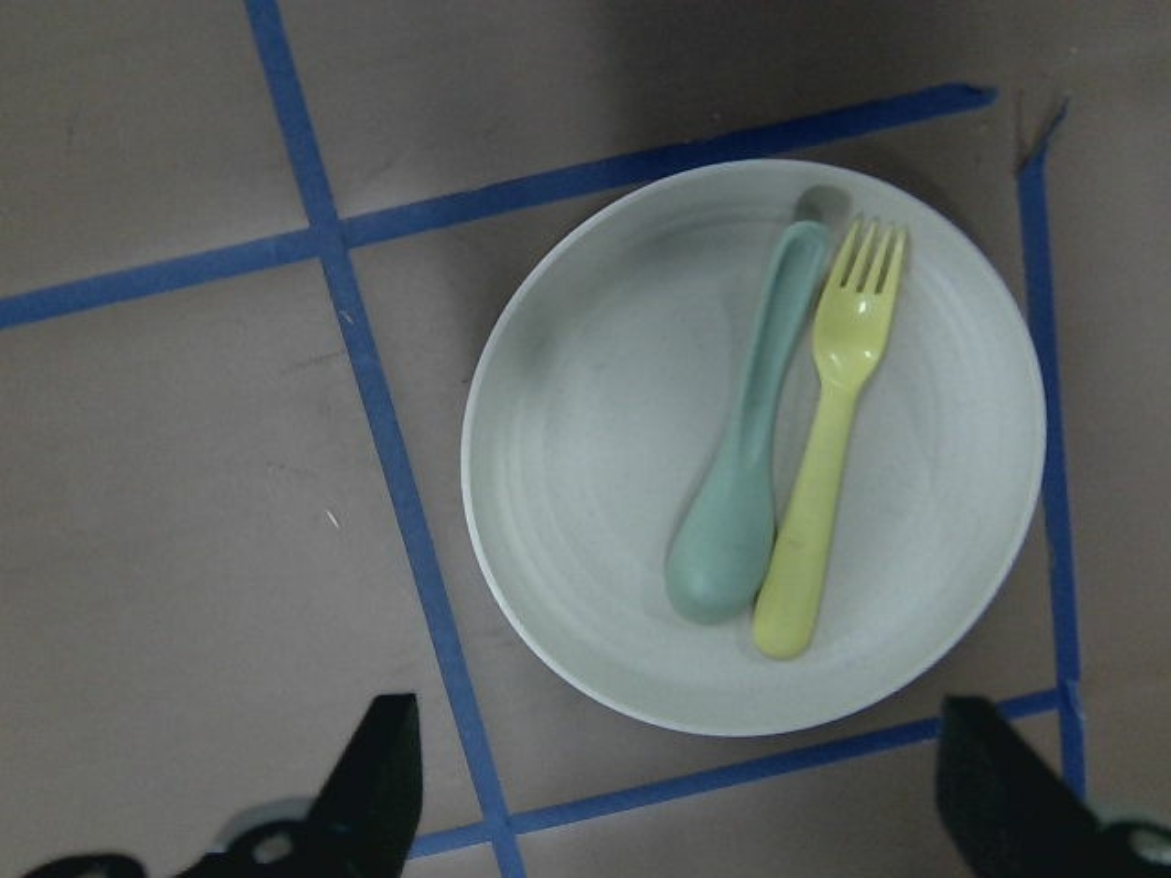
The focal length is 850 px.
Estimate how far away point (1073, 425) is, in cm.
30.2
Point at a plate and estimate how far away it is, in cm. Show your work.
Pixel: (608, 370)
Endpoints: (461, 447), (1043, 447)
Apparent span = 1043 - 461 = 582 px
Real span: about 19.3 cm
Depth = focal length * real span / apparent span = 850 * 19.3 / 582 = 28.2 cm
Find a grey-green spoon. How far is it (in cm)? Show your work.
Pixel: (721, 547)
Endpoints: (696, 620), (828, 242)
Apparent span = sqrt((828 - 696)^2 + (620 - 242)^2) = 400 px
Real span: about 13.3 cm
Depth = focal length * real span / apparent span = 850 * 13.3 / 400 = 28.3 cm
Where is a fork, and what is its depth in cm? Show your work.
Pixel: (851, 324)
Endpoints: (779, 656), (874, 222)
Apparent span = sqrt((874 - 779)^2 + (656 - 222)^2) = 444 px
Real span: about 14.9 cm
Depth = focal length * real span / apparent span = 850 * 14.9 / 444 = 28.5 cm
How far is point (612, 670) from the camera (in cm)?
28.9
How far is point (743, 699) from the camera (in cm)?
29.7
